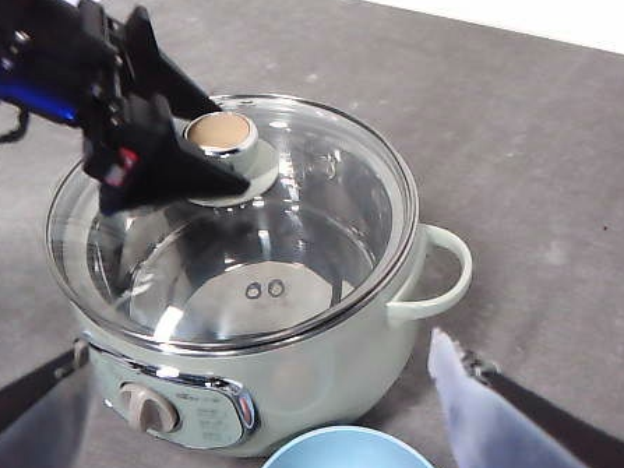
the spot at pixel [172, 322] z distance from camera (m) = 0.47
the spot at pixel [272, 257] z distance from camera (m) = 0.52
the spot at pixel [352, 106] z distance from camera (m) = 0.72
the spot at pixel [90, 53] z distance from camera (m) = 0.32
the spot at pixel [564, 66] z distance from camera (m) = 0.74
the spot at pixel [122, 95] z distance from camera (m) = 0.34
